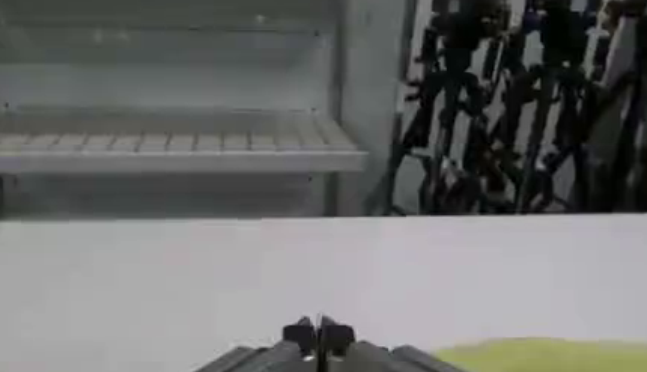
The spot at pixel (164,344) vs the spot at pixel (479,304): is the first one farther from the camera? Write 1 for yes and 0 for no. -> 0
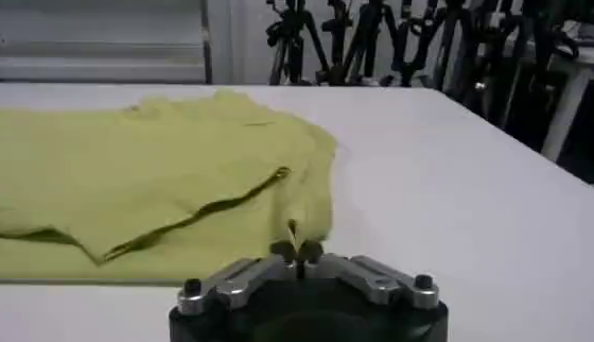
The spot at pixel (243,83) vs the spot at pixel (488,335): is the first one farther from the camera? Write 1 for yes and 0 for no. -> 1
